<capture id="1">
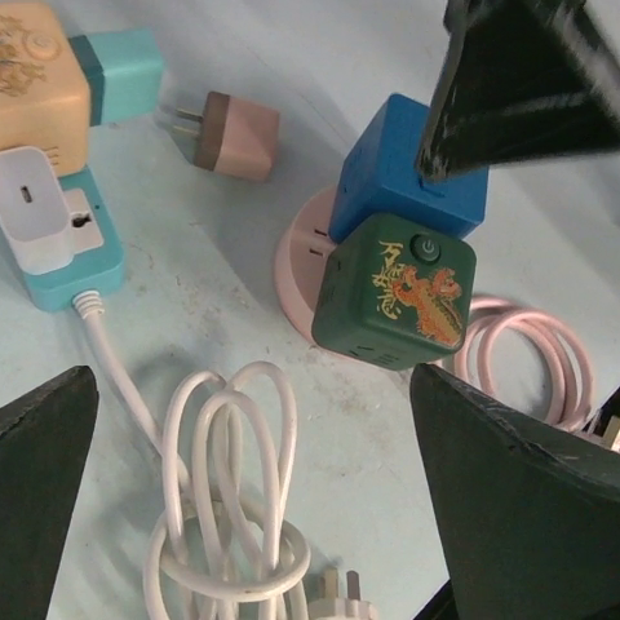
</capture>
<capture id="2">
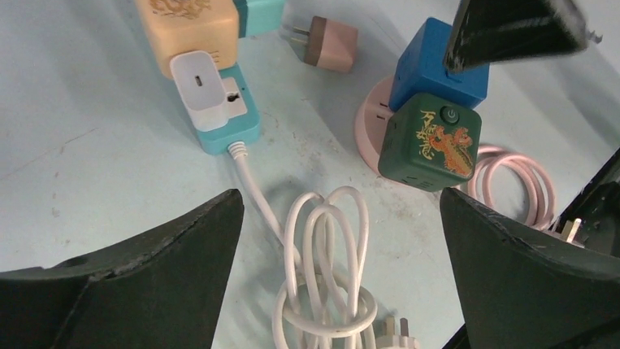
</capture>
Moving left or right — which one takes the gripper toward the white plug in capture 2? left
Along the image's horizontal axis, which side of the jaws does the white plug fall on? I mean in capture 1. left
